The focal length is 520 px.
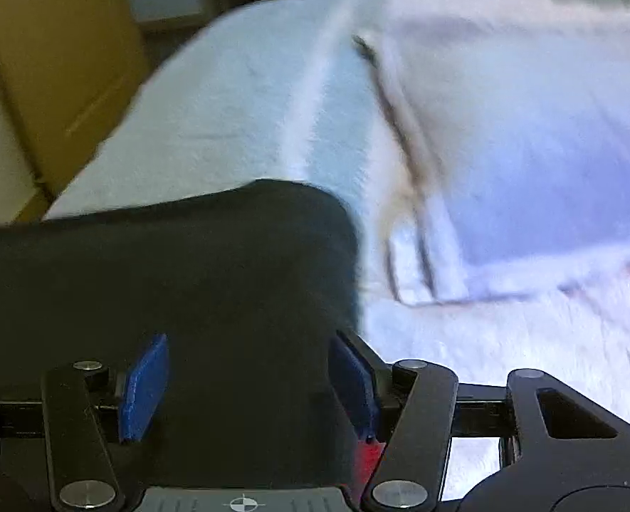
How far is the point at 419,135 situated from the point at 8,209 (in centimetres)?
131.5

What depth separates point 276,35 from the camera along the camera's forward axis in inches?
27.37

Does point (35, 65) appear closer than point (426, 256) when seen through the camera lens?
No

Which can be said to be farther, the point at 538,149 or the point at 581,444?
the point at 538,149

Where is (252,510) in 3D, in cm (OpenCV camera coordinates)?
(-0.6, 3.0, 5.7)

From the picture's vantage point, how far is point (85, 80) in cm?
153.4

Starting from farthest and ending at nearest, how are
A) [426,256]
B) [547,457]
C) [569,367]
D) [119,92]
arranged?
1. [119,92]
2. [426,256]
3. [569,367]
4. [547,457]

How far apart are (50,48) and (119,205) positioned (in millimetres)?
1217

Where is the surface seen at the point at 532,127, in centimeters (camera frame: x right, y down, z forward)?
(18.7, -10.4, 41.6)

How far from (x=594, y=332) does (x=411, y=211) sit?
7.67 inches

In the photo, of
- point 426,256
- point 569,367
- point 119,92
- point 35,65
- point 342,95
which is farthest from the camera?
point 119,92

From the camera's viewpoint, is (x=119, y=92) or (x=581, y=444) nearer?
(x=581, y=444)

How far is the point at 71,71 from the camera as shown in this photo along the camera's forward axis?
4.822 feet

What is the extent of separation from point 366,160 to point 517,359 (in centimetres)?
25.5

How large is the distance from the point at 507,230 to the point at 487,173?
4.9 cm

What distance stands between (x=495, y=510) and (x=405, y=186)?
47.8 cm

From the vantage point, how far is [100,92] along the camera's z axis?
63.52 inches

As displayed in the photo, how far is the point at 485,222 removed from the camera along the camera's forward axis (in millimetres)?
416

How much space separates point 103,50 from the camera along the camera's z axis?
158.8 centimetres

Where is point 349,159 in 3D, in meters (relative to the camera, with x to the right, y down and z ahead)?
(0.034, -0.093, 0.513)

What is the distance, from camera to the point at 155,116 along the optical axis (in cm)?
59.0

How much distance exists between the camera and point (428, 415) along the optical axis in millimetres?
81

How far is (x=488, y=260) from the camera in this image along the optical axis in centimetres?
41.3
